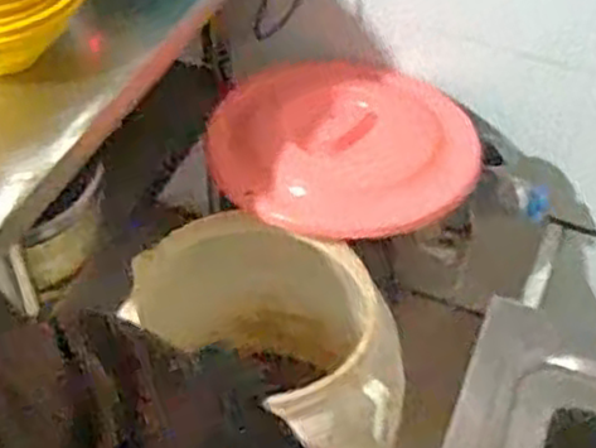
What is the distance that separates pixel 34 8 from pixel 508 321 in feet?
1.837

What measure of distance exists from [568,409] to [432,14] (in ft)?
2.797

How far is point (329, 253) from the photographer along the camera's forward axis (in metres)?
1.174

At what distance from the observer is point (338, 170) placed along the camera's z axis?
1.208 metres

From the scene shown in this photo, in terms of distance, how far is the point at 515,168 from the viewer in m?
1.281

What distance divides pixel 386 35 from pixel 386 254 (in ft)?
1.183

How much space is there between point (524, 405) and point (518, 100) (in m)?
0.843

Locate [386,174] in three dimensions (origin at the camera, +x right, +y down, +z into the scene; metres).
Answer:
(0.115, -0.066, 1.199)

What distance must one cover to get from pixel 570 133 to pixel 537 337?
784 mm

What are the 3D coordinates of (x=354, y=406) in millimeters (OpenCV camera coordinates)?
(64, 208, 1071)

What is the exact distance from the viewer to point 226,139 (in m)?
1.247

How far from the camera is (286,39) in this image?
1466 millimetres

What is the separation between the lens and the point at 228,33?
1232 millimetres

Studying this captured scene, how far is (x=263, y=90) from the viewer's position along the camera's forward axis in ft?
4.298

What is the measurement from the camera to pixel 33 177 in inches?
35.41

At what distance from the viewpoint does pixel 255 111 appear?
126.2cm

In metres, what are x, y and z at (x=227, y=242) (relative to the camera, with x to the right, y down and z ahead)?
(-0.093, 0.023, 1.198)
